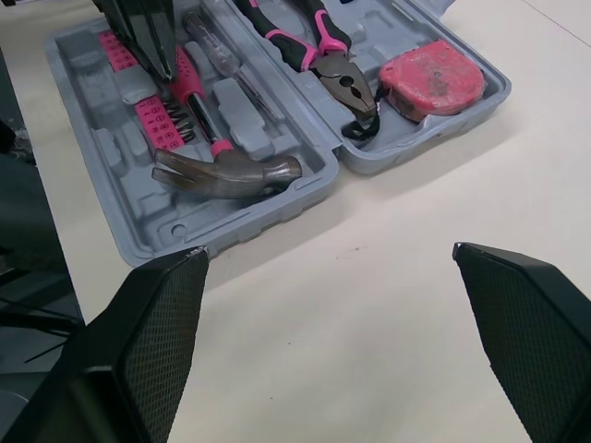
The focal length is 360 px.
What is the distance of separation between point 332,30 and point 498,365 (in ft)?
0.782

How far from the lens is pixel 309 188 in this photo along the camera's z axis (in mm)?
195

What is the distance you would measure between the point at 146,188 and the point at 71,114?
71mm

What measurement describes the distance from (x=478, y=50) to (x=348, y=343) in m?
0.243

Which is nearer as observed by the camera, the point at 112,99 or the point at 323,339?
the point at 323,339

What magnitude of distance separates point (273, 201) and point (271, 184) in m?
0.011

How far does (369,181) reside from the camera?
213 millimetres

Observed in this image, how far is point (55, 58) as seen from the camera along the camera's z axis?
0.240 m

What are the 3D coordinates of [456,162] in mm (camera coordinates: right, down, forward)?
(97, -35, 220)

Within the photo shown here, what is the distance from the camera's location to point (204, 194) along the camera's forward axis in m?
0.182

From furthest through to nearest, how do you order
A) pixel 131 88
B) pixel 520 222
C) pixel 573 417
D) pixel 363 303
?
pixel 131 88 > pixel 520 222 > pixel 363 303 > pixel 573 417

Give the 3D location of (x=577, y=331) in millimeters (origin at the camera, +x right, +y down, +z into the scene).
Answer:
(46, 18, 59)

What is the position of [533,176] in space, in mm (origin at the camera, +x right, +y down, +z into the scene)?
(141, -27, 216)

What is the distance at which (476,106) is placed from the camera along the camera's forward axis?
0.722 ft

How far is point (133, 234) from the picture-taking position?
18.4cm

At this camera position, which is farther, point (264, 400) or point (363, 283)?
point (363, 283)

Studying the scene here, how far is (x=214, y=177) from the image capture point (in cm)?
17.7

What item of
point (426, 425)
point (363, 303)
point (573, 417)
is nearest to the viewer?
point (573, 417)

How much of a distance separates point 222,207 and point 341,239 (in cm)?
6.6

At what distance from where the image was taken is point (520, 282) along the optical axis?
72mm

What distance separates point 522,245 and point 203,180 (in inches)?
6.67

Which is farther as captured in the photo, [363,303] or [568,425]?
[363,303]

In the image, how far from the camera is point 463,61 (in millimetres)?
237
